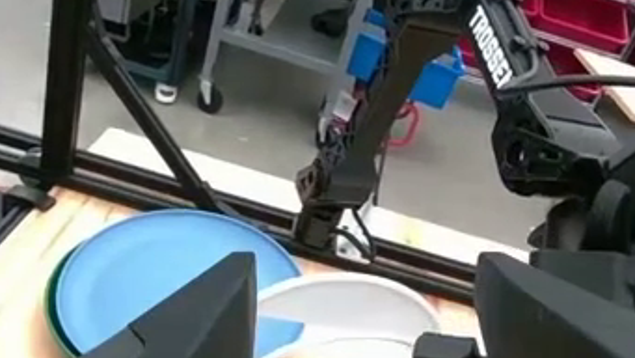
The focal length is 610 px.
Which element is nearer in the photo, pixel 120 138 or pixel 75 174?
pixel 75 174

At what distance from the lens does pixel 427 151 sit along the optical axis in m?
3.154

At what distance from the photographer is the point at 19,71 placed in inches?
102.20

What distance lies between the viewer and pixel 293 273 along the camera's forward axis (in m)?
0.725

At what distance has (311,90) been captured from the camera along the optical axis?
329.8cm

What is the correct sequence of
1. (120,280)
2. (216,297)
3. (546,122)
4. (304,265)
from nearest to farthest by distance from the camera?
(216,297) → (546,122) → (120,280) → (304,265)

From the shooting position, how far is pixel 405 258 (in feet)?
2.900

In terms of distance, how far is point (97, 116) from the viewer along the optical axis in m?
2.326

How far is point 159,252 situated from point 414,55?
36.8 cm

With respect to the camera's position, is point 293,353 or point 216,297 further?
point 293,353

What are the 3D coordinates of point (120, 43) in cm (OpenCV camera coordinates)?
(-93.4, -63.8, 280.8)

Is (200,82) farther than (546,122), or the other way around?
(200,82)

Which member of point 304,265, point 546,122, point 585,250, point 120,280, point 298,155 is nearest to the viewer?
point 585,250

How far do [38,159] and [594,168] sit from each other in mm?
708

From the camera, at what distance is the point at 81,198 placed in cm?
80.2

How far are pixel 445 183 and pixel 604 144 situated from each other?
8.388 feet

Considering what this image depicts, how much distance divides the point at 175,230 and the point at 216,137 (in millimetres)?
1907

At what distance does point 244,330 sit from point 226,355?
12 mm

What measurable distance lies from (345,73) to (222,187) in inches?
75.15

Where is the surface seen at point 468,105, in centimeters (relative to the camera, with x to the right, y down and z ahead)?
(97.0, -47.5, 389.1)

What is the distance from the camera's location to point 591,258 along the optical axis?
1.099 ft

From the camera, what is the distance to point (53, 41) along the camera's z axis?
2.303 feet

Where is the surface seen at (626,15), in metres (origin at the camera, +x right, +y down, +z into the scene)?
(1.840, -0.971, 3.583)
